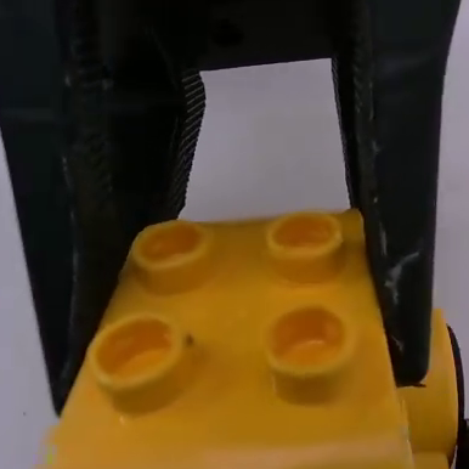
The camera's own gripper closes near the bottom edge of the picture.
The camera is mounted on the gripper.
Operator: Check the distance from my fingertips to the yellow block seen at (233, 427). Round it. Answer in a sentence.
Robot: The separation between the fingertips and the yellow block seen at (233, 427) measures 5 cm.
